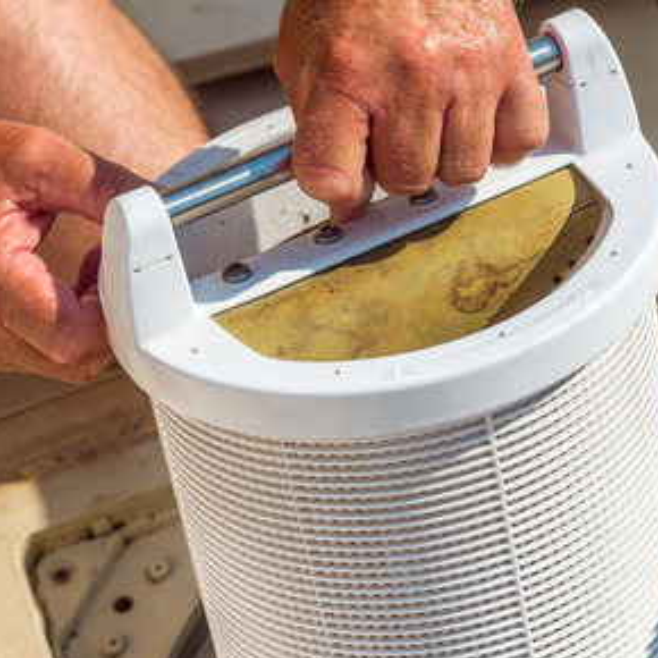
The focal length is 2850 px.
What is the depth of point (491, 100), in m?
1.041
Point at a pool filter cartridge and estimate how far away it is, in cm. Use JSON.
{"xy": [448, 529], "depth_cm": 100.3}
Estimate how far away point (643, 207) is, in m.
1.016
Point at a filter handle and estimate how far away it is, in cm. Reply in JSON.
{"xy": [280, 162], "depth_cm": 104.9}
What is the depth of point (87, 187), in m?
1.106
